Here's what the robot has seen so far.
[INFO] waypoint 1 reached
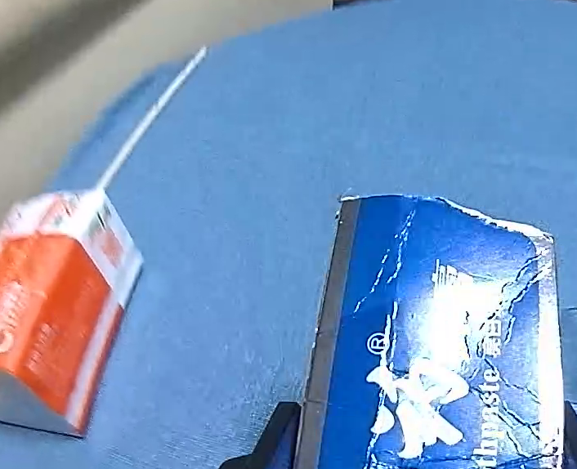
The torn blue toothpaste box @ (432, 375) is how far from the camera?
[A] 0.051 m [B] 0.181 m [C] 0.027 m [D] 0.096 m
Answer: D
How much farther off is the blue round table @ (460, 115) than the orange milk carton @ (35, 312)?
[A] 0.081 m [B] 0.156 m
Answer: B
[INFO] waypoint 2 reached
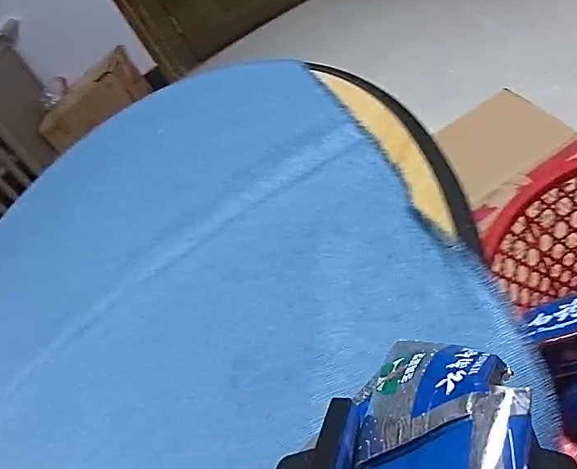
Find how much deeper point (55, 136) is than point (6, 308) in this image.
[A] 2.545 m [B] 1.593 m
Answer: B
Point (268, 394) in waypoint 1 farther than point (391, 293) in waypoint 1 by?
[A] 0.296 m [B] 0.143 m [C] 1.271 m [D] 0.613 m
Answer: B
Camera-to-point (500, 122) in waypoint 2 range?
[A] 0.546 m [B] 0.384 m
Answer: A
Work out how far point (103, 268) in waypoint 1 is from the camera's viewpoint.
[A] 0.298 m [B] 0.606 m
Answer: A
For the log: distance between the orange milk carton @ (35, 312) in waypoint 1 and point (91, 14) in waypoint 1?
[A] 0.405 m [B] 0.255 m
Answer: A
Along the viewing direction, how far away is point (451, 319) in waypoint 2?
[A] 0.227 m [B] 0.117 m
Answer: A
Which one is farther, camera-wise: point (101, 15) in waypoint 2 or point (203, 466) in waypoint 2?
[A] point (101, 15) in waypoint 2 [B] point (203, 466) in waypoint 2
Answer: A
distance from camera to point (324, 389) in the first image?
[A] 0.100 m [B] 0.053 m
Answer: A
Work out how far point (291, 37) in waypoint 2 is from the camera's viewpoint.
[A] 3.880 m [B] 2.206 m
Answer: B
